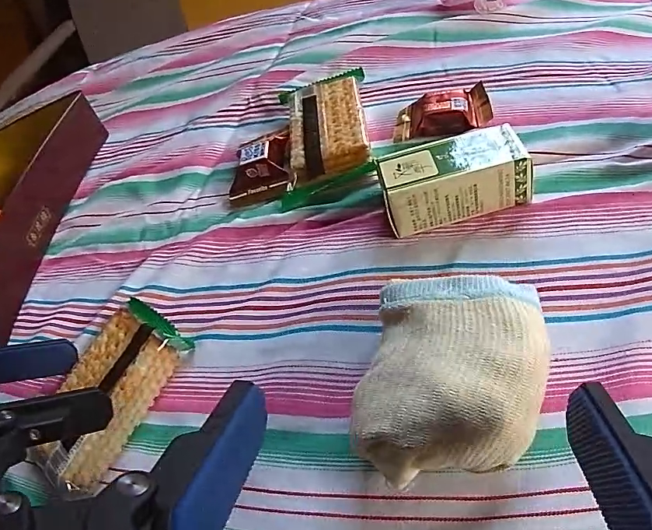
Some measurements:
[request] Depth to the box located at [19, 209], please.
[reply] 30.7 cm.
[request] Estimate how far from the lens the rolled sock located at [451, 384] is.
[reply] 11.9 cm.
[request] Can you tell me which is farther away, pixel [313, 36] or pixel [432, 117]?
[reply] Pixel [313, 36].
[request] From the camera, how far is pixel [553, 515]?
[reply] 13.4 cm.
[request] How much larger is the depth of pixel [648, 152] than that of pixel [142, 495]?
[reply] 14.2 cm.
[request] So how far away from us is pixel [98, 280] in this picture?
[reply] 29.2 cm.
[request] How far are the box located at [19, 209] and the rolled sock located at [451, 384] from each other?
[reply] 33.4 cm.
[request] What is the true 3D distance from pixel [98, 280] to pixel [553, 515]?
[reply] 28.6 cm.
